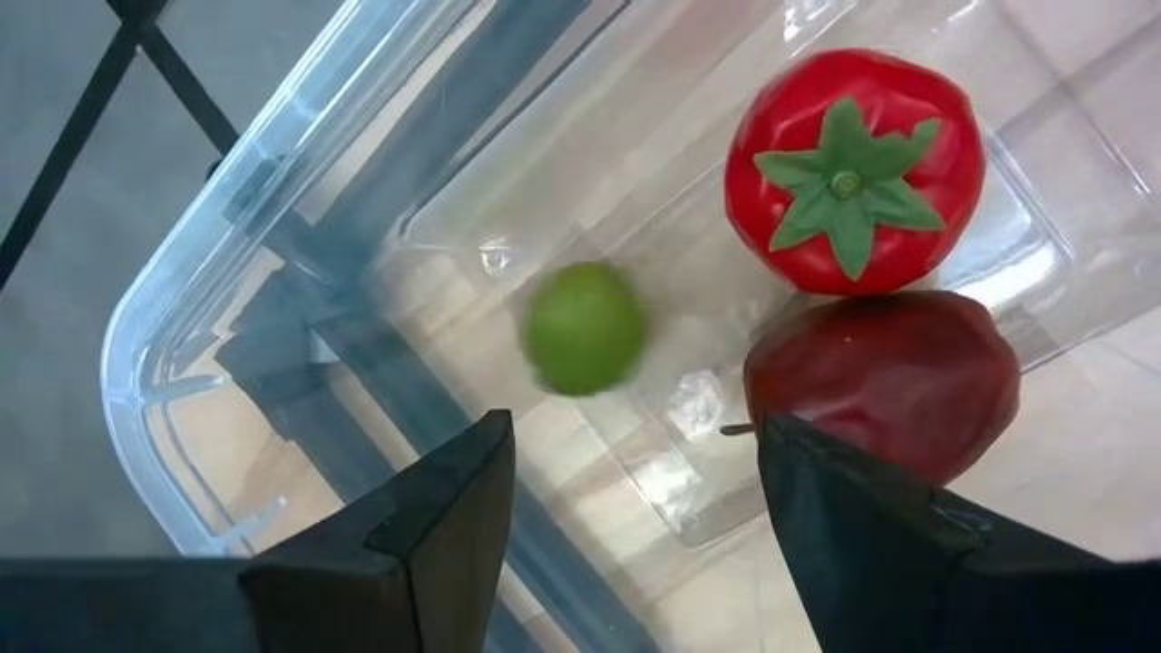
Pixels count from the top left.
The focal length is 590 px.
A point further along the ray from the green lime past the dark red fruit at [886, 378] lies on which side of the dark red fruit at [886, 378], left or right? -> Right.
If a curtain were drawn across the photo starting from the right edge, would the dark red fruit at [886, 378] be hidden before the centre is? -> Yes.
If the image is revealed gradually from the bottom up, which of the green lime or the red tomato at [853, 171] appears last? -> The red tomato.
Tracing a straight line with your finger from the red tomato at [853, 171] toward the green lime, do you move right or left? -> Left.
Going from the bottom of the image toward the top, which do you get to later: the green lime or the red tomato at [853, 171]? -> The red tomato.
